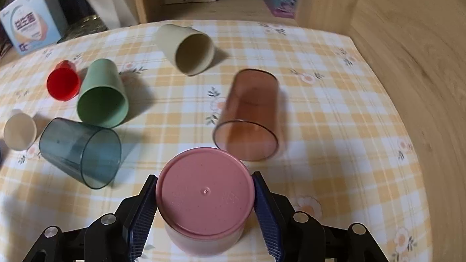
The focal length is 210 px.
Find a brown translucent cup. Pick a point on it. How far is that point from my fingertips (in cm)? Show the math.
Where the fingertips would meet: at (205, 186), depth ≈ 12.9 cm
Brown translucent cup: at (246, 132), depth ≈ 21.1 cm
Ahead = object depth − fingertip depth = 21.1 − 12.9 = 8.2 cm
Right of the fingertips ≈ 4.4 cm
Down from the fingertips ≈ -3.5 cm
Straight-line distance = √(ahead² + right² + down²) = √(8.2² + 4.4² + (-3.5)²) = 9.9 cm
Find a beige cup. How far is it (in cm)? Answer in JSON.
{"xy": [187, 48], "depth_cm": 32.0}
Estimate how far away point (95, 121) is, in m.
0.26
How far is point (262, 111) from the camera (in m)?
0.18
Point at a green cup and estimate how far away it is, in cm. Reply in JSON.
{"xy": [102, 105], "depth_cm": 27.4}
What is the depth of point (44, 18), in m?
0.45
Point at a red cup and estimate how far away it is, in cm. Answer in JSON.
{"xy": [64, 82], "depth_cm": 29.8}
